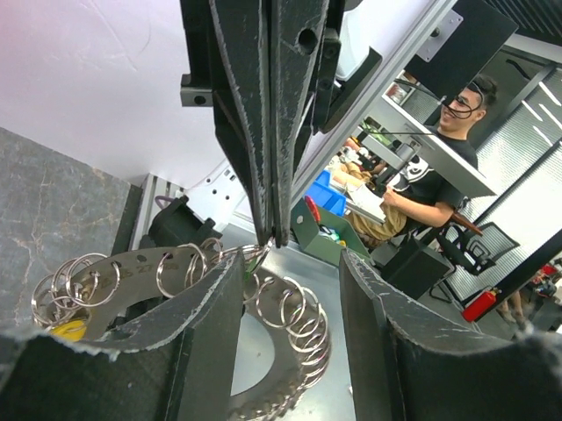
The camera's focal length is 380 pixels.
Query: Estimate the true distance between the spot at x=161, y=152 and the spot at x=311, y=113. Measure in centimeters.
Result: 62.8 centimeters
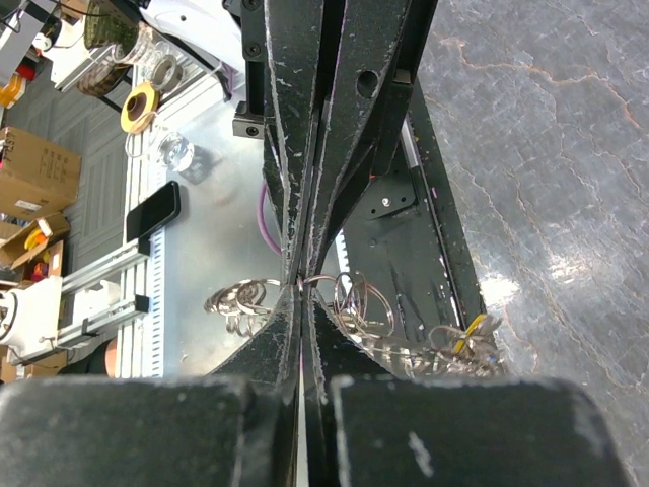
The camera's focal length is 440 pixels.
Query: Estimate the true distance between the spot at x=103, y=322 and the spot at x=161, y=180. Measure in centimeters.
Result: 28.4 centimeters
